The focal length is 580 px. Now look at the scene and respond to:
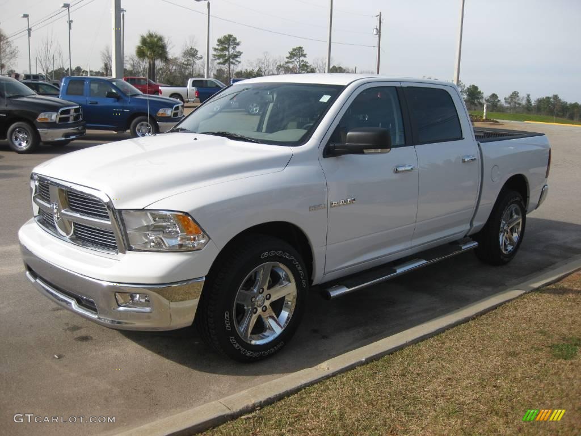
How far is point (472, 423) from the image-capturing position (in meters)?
3.14

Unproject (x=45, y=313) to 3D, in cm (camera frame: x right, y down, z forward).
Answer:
(-198, 78, 467)

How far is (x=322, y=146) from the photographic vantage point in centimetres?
423

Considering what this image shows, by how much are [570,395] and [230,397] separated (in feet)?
6.58

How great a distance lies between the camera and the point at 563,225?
8555mm

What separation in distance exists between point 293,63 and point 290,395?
50.1 m

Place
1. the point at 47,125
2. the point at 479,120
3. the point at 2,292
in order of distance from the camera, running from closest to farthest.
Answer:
the point at 2,292
the point at 47,125
the point at 479,120

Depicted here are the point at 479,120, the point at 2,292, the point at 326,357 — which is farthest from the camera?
the point at 479,120

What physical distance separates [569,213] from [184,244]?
789 centimetres

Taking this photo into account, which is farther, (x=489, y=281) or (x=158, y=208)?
(x=489, y=281)

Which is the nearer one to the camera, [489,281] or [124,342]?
[124,342]

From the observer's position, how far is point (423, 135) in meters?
5.12

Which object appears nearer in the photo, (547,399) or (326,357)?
(547,399)

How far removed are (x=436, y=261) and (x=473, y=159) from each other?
1059 mm

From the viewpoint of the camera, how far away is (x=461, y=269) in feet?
20.7

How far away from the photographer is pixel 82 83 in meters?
16.2

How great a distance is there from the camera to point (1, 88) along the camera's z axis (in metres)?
13.3

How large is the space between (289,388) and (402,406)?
67 centimetres

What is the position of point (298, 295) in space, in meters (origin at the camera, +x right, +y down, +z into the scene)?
(0.06, 0.55, 4.08)

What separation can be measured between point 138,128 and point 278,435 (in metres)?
14.1

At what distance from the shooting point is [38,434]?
314 centimetres

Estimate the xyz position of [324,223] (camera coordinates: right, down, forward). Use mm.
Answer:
(249, 43, 4180)

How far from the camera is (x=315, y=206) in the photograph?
409cm
